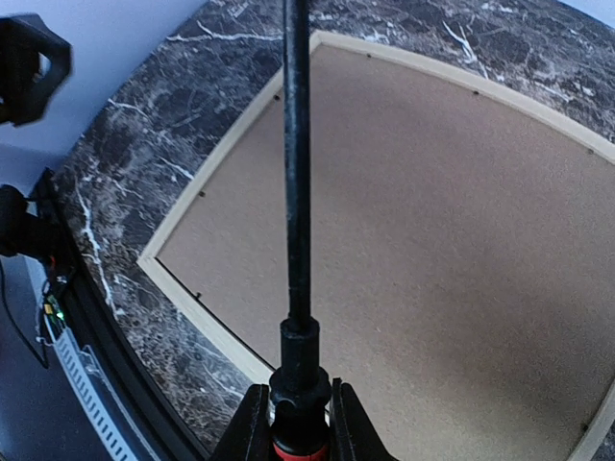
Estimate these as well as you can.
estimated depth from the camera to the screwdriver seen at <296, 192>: 0.063 m
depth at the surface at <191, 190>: 0.326 m
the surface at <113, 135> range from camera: 0.460 m
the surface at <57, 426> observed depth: 0.314 m
